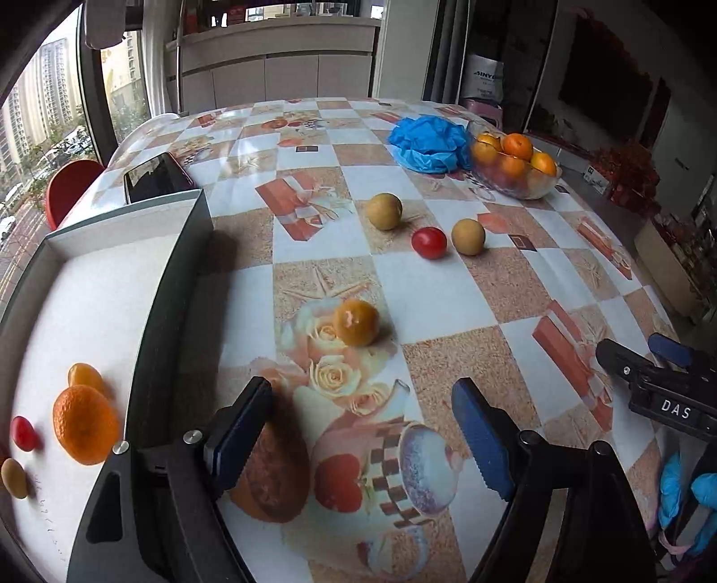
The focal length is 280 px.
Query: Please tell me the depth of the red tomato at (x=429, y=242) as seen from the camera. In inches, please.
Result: 6.6 in
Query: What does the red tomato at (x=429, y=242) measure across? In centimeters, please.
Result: 2.4 cm
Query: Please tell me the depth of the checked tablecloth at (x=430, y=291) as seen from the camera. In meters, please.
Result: 0.163 m
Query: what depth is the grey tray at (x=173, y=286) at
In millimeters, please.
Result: 120 mm
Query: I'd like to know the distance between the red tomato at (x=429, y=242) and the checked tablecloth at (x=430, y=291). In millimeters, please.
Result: 32 mm
